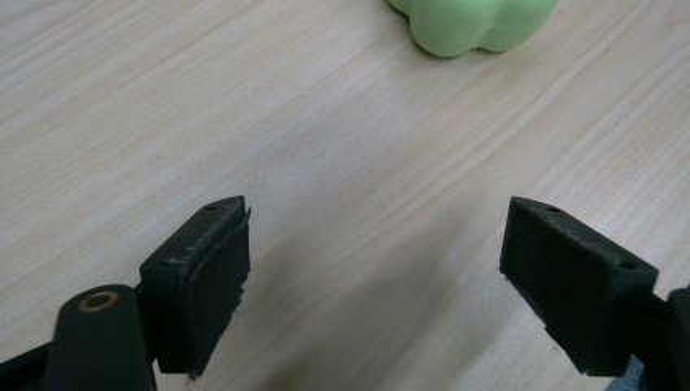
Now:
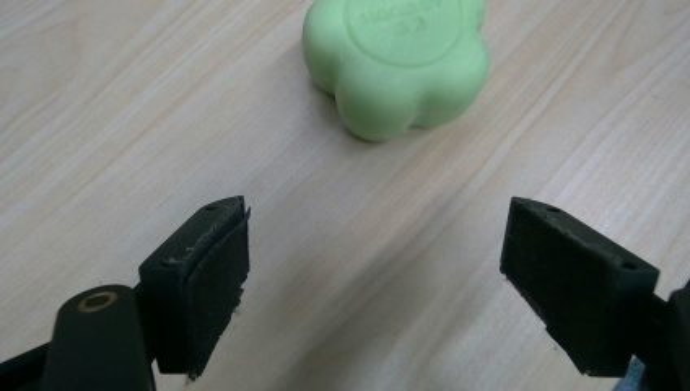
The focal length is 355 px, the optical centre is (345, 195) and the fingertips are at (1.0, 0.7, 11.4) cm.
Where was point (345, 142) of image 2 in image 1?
[412, 55]
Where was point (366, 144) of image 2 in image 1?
[432, 59]
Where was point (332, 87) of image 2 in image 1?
[409, 4]
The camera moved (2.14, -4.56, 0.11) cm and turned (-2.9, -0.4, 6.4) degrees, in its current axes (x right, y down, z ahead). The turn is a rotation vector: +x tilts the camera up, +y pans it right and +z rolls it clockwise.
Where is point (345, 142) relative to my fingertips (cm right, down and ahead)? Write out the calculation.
In image 1: (412, 55)
Lens distortion: small
With the camera's turn undone = (412, 55) rotated by (2.9, 0.4, -6.4) degrees = (399, 27)
Shift in y = 27 - 142 = -115 px
Pixels from centre = 27 - 195 = -168 px
Depth = (focal length * move down - pixels from centre * move ahead) / shift = (355 * (-4.56) - (-168) * 0.11) / (-115) = (-1618.8 - (-18.48)) / (-115) = -1600.32 / (-115) = 13.9 cm
Right of the camera = (x - centre x) * depth / focal length = (345 - 345) * 13.9 / 355 = 0.0 cm
Down from the camera = (y - centre y) * depth / focal length = (142 - 195) * 13.9 / 355 = -2.1 cm
Offset = (right, down, depth) - fingertips = (0.0, -2.1, 13.9) - (1.0, 0.7, 11.4) = (-1.0, -2.8, 2.5) cm
Is that point where the fingertips would close? no
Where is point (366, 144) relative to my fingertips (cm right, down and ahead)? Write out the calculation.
In image 1: (432, 59)
Lens distortion: small
With the camera's turn undone = (432, 59) rotated by (2.9, 0.4, -6.4) degrees = (419, 28)
Shift in y = 28 - 144 = -116 px
Pixels from centre = 28 - 195 = -167 px
Depth = (focal length * move down - pixels from centre * move ahead) / shift = (355 * (-4.56) - (-167) * 0.11) / (-116) = (-1618.8 - (-18.37)) / (-116) = -1600.43 / (-116) = 13.8 cm
Right of the camera = (x - centre x) * depth / focal length = (366 - 345) * 13.8 / 355 = 0.8 cm
Down from the camera = (y - centre y) * depth / focal length = (144 - 195) * 13.8 / 355 = -2.0 cm
Offset = (right, down, depth) - fingertips = (0.8, -2.0, 13.8) - (1.0, 0.7, 11.4) = (-0.2, -2.7, 2.4) cm
Is that point where the fingertips would close? no
